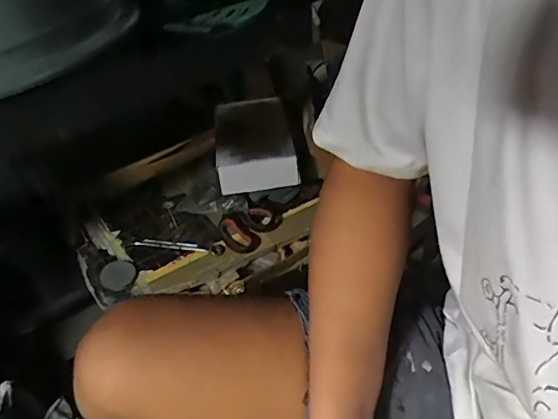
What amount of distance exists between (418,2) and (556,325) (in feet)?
0.638

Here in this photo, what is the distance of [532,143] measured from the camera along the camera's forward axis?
22.7cm

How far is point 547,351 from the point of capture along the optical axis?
0.256 meters

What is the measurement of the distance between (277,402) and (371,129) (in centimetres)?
23.3

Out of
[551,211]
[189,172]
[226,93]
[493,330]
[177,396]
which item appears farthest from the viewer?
[226,93]

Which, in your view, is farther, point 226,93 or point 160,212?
point 226,93

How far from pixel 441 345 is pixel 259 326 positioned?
17.3cm

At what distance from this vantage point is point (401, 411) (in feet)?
1.350

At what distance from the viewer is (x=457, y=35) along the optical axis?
0.264 m

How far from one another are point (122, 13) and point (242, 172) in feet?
0.871

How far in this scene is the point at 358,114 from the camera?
14.31 inches

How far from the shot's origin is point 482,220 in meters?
0.270

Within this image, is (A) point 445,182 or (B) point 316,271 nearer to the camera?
(A) point 445,182

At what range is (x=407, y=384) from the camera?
0.424m

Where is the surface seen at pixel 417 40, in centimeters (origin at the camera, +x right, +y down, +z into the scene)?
(8.4, -10.2, 28.9)

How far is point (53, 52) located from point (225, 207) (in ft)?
1.123

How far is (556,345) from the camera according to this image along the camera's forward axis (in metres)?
0.255

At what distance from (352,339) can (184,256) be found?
0.381 metres

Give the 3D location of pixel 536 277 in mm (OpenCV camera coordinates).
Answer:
(133, 35, 248)

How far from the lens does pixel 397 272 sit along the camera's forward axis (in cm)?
40.8

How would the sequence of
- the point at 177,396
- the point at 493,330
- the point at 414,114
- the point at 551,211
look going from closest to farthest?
1. the point at 551,211
2. the point at 493,330
3. the point at 414,114
4. the point at 177,396

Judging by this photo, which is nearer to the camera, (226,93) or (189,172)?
(189,172)

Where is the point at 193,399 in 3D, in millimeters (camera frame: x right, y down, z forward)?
(-67, 150, 377)
